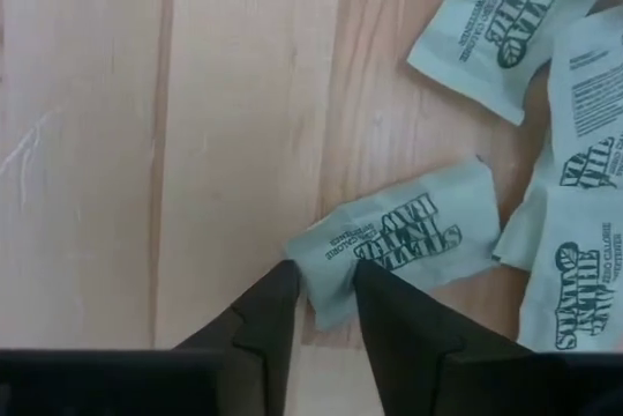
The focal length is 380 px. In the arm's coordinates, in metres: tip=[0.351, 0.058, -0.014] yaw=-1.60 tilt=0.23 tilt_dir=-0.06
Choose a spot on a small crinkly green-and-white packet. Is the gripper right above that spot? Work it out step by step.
Small crinkly green-and-white packet: at (422, 229)
Spot straight below the gripper: (326, 274)
Error right in the picture: about 0.028 m
Error up in the picture: about 0.013 m
Picture right, in the arm's axes = (cos(yaw), sin(yaw)) = (cos(-1.60), sin(-1.60)) = (-0.029, -1.000)
Picture up, in the arm's axes = (-sin(yaw), cos(yaw)) = (1.000, -0.029)
Move = error right * picture right + error up * picture up = 0.028 * (-0.029, -1.000) + 0.013 * (1.000, -0.029) = (0.012, -0.028) m
New position = tip + move = (0.351, 0.058) + (0.012, -0.028) = (0.363, 0.030) m
Distance to move = sqrt(0.012^2 + (-0.028)^2) = 0.030 m
Lined up (within 0.02 m)? 0.030 >= 0.02, so no
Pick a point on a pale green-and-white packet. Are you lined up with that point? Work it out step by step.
Pale green-and-white packet: at (481, 50)
Spot straight below the gripper: (326, 274)
Error right in the picture: about 0.042 m
Error up in the picture: about 0.063 m
Picture right, in the arm's axes = (cos(yaw), sin(yaw)) = (cos(-1.60), sin(-1.60)) = (-0.029, -1.000)
Picture up, in the arm's axes = (-sin(yaw), cos(yaw)) = (1.000, -0.029)
Move = error right * picture right + error up * picture up = 0.042 * (-0.029, -1.000) + 0.063 * (1.000, -0.029) = (0.062, -0.044) m
New position = tip + move = (0.351, 0.058) + (0.062, -0.044) = (0.413, 0.014) m
Distance to move = sqrt(0.062^2 + (-0.044)^2) = 0.076 m
Lined up (within 0.02 m)? 0.076 >= 0.02, so no
